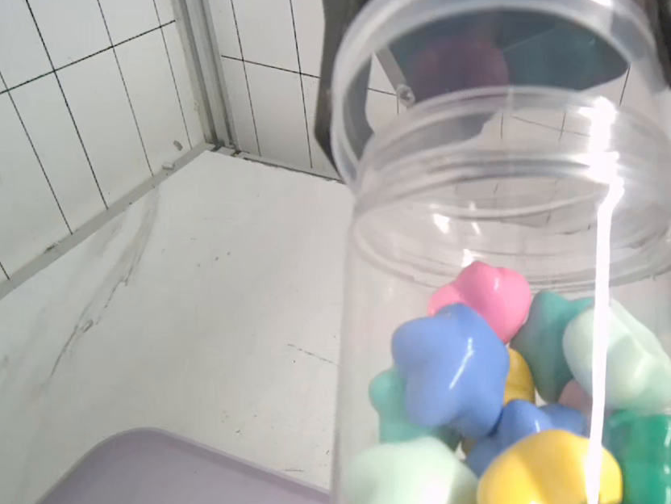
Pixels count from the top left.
The candies at column 541, row 503 and the surface at column 5, row 94: which one is nearer to the camera?
=> candies at column 541, row 503
Does the surface at column 120, row 167 appear deeper in the image than the surface at column 227, row 270? Return a boolean.
=> True
The surface at column 247, row 288 and the surface at column 218, row 430: which of them is farther from the lens?
=> surface at column 247, row 288
The surface at column 77, row 86 — depth? Give it in centimetres. Just the number.
=> 67.9
Work out how far the surface at column 227, row 270 is from the candies at column 541, row 503. Give it in centimetres. Just the number.
=> 57.2
What's the depth to the surface at column 157, row 242? Give it in centimetres. Just the number.
=> 66.0
